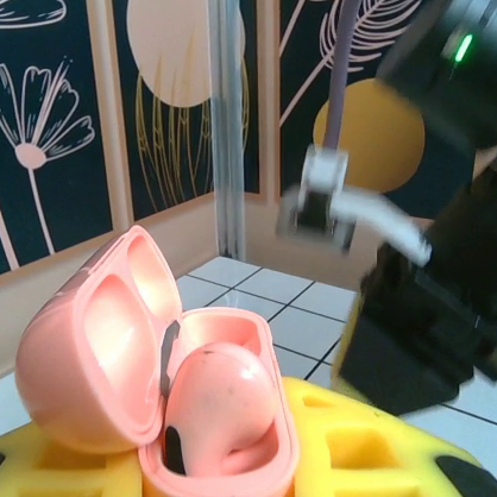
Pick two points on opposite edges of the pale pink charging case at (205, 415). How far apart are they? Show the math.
Actual size ≈ 4.0 cm
Edge pixels: (52, 298), (291, 481)
Apparent size = √((291 - 52)² + (481 - 298)²) = 301 px
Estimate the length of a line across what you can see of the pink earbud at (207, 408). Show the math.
Actual size ≈ 1.6 cm
Edge pixels: (169, 399), (271, 425)
Apparent size = √((271 - 169)² + (425 - 399)²) = 105 px
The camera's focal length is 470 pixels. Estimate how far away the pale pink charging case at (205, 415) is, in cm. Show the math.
Depth = focal length × actual size / apparent size = 470 × 4.0 / 301 = 6.2 cm
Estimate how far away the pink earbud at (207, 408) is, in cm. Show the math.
Depth = focal length × actual size / apparent size = 470 × 1.6 / 105 = 7.2 cm
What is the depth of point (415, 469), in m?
0.06
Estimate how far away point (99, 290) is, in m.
0.07
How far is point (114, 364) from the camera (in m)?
0.07
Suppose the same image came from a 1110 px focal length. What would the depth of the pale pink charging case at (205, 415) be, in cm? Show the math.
Depth = focal length × actual size / apparent size = 1110 × 4.0 / 301 = 14.8 cm
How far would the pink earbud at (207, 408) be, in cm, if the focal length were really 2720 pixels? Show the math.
Depth = focal length × actual size / apparent size = 2720 × 1.6 / 105 = 41.4 cm
